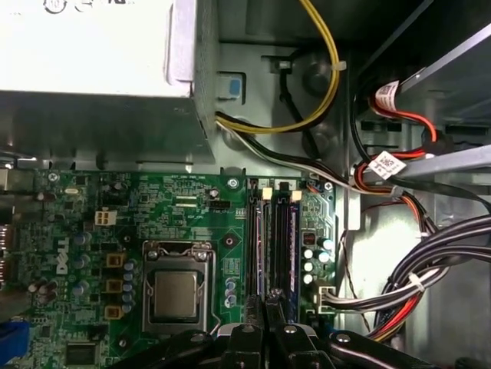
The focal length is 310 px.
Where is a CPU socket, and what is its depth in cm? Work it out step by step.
Position in the image: (178, 268)
Endpoints: (143, 287), (213, 287)
Span in the image = 213 - 143 = 70 px
Physical span: about 5.0 cm
Depth = focal length * physical span / span in the image = 310 * 5.0 / 70 = 22.1 cm
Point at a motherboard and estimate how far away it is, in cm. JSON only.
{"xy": [125, 260], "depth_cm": 22.1}
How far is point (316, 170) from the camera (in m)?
0.227
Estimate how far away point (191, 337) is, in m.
0.100
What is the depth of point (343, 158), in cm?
24.4
